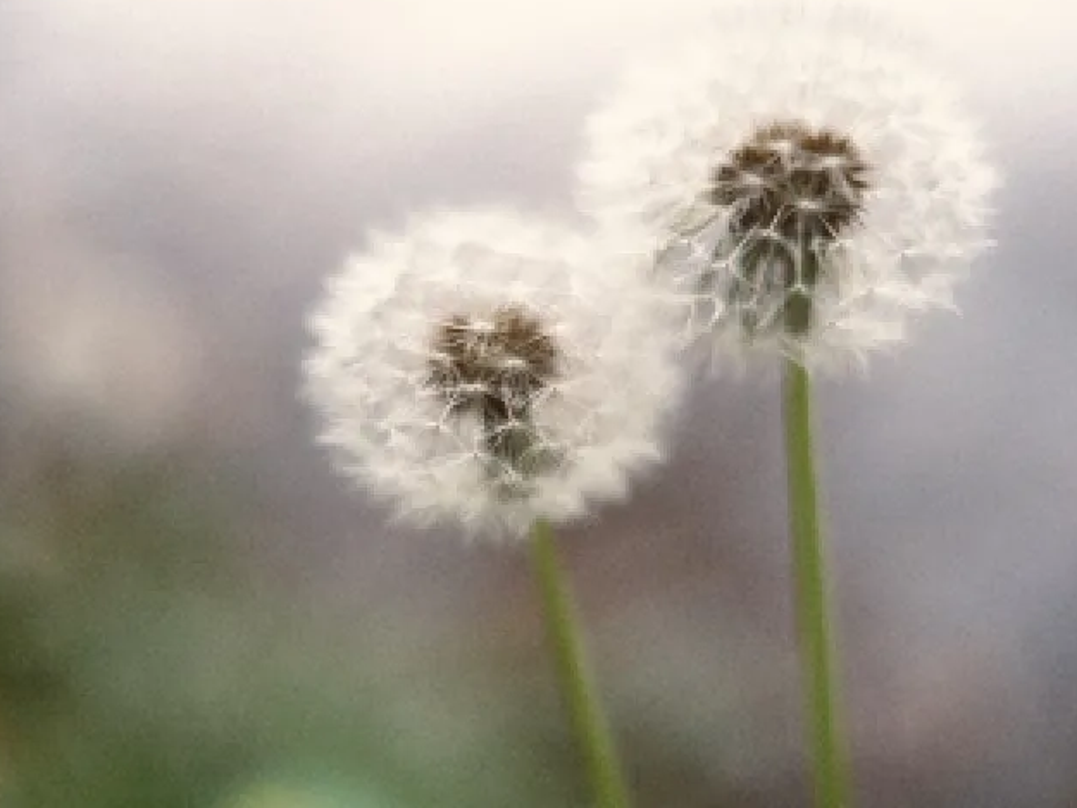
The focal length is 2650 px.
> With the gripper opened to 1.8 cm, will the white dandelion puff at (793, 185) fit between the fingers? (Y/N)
N
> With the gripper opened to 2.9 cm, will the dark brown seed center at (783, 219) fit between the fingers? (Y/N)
Y
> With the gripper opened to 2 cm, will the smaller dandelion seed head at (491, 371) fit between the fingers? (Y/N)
N
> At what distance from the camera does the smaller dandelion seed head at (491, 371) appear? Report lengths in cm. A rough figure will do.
28 cm
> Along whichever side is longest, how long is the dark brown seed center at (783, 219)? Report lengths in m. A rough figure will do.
0.02 m
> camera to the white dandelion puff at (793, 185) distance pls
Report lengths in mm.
272 mm
